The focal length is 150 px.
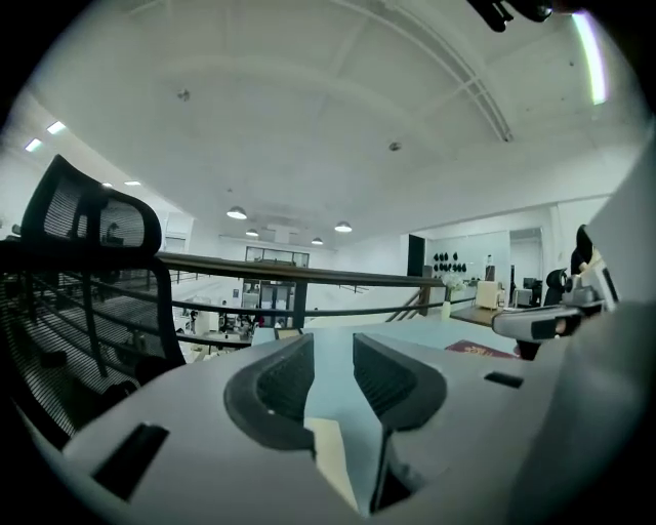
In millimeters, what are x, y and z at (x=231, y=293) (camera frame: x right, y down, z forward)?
(-4216, 1433, 5795)

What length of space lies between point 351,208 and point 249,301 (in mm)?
5730

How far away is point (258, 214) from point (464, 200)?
5769 millimetres

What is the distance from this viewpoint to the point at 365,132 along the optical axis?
225.1 cm

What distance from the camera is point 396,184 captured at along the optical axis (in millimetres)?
3563

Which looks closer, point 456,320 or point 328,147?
point 456,320

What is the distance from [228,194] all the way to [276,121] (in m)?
2.588

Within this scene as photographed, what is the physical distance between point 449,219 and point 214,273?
139.29 inches

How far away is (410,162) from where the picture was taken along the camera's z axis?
2.775 metres

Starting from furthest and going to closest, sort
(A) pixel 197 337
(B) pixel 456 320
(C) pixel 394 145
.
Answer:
1. (C) pixel 394 145
2. (B) pixel 456 320
3. (A) pixel 197 337

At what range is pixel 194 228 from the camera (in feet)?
12.783

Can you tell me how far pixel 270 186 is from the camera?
3.687 metres

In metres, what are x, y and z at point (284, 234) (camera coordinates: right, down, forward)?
(-1.787, -0.993, 5.761)

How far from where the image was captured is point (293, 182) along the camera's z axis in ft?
11.937

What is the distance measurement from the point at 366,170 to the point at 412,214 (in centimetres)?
147.7

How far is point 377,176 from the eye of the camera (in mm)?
3360

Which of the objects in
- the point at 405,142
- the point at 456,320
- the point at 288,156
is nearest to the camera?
the point at 456,320

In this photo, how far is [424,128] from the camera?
1925 mm

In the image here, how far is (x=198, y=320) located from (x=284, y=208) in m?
5.024

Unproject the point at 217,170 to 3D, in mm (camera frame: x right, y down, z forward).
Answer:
(-2589, -2050, 2778)

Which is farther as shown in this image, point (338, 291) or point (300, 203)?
point (338, 291)

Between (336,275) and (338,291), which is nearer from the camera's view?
(336,275)

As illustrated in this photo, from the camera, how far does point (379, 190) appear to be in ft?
12.535
